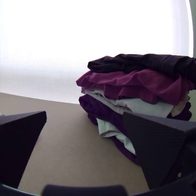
Depth-wise, of the surface at (140,64) and the surface at (80,62), the nearer is the surface at (140,64).
The distance of the surface at (170,8) from the surface at (140,64) is about 591 mm.
From the viewpoint of this photo, the surface at (89,27) is 549 mm away.
From the viewpoint of this photo, the surface at (11,55) is 584 mm away.
From where the picture was taken, the surface at (170,8) is about 496 mm away.
The estimated depth of the surface at (150,42) from the camera is 572 mm.
The picture puts the surface at (129,42) at a depth of 575 mm.
